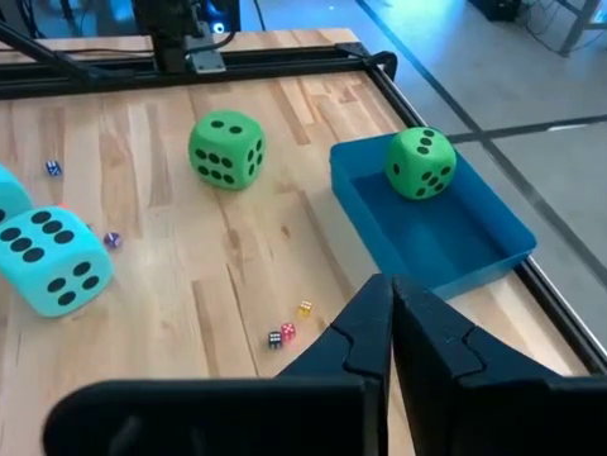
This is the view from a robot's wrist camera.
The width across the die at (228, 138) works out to 10.0 cm.
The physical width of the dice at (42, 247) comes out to 10.7 cm.
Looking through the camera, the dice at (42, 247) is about 38.8 cm away.
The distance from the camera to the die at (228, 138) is 53.5 cm.
